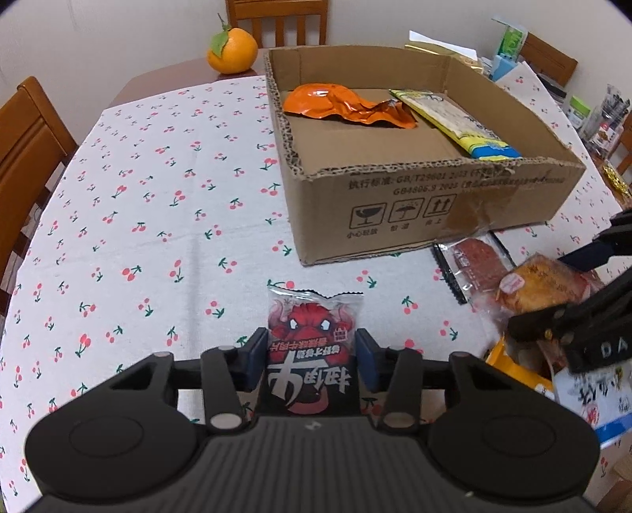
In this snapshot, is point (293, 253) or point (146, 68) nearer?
point (293, 253)

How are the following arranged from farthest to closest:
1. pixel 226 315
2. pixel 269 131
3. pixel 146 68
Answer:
pixel 146 68, pixel 269 131, pixel 226 315

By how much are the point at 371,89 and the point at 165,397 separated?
1.281ft

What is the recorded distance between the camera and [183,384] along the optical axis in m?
0.091

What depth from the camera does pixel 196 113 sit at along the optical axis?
30.7 centimetres

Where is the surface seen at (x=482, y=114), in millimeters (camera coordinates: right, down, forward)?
(207, -183, 280)

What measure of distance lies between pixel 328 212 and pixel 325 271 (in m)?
0.053

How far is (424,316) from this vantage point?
0.580 ft

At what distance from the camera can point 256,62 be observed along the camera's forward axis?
0.414 m

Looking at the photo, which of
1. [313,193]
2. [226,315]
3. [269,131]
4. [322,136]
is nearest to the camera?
[313,193]

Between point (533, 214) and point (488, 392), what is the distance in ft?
0.708

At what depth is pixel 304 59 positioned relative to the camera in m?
0.283

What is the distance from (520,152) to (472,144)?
7.8cm

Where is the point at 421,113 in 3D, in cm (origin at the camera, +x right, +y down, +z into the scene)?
(12.0, -16.8, 27.9)

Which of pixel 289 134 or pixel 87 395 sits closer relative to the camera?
pixel 87 395

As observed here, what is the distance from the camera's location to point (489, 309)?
0.571 feet

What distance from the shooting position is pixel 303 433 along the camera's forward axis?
0.056 meters

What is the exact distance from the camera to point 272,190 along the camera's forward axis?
0.233 metres

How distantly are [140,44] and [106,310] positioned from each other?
48.61 inches

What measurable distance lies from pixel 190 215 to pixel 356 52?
272 millimetres

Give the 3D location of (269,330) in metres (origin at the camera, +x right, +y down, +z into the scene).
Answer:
(-0.022, 0.034, 0.148)

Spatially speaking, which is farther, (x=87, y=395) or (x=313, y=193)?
(x=313, y=193)

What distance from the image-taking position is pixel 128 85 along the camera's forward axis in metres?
0.409
